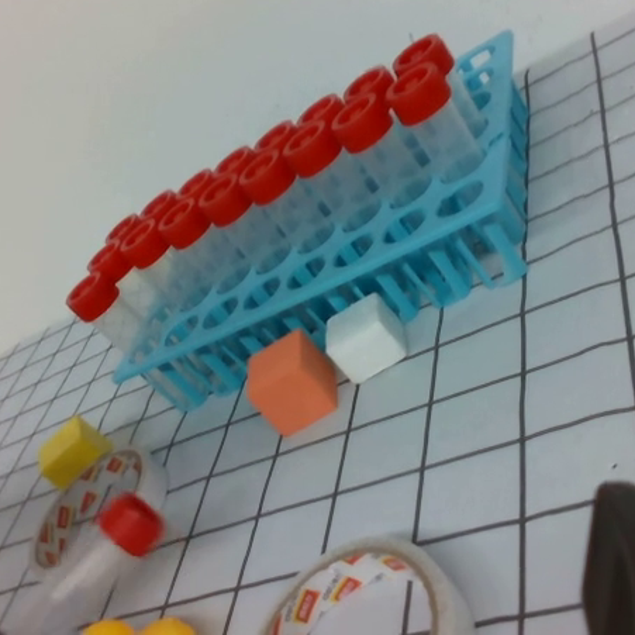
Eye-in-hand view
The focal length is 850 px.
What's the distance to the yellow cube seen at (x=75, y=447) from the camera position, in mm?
509
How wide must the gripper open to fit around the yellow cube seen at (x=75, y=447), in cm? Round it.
4
